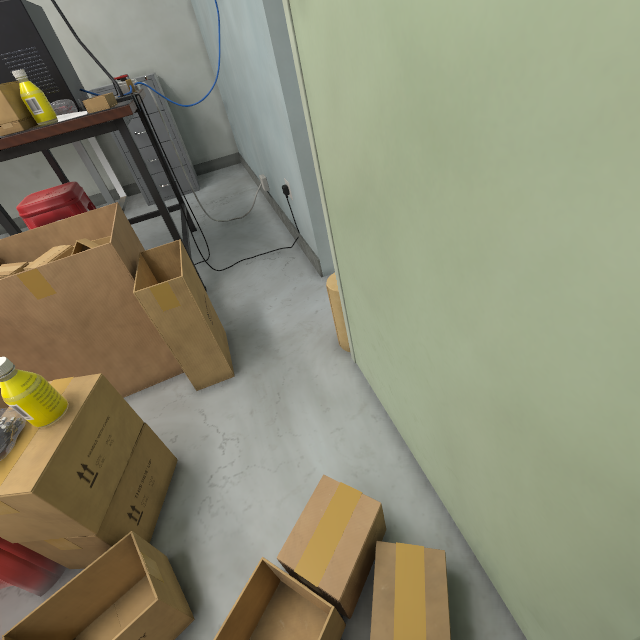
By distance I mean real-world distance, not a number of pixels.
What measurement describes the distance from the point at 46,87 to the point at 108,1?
1.882 meters

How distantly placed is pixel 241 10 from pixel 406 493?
1.587 meters

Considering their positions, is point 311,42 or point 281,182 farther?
point 281,182

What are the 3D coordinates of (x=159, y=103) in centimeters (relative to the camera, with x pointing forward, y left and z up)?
(245.3, 110.1, 148.6)

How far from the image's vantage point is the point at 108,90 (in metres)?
2.330

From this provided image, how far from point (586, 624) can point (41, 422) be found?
0.854 metres

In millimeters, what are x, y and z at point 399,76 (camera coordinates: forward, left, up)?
(362, -80, 246)

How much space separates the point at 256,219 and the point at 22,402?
68.08 inches

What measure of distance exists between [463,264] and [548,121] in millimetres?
160

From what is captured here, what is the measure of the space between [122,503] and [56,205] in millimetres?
1492

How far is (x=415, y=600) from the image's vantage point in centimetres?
57.4

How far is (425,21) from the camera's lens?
299 mm

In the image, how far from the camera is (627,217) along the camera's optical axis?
0.666 ft

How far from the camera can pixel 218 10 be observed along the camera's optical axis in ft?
5.089

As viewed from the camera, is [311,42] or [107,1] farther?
[107,1]

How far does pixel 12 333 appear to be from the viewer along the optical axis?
962mm

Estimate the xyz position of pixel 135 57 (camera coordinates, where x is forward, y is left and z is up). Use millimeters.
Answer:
(2629, 1357, 1931)

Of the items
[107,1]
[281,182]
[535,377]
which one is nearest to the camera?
[535,377]

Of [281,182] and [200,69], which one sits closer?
[281,182]

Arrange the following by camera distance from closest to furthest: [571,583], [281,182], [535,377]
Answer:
[535,377] → [571,583] → [281,182]

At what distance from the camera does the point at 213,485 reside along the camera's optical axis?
90.1 cm

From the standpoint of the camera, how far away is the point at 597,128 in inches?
7.92

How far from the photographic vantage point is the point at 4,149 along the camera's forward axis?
1135 mm
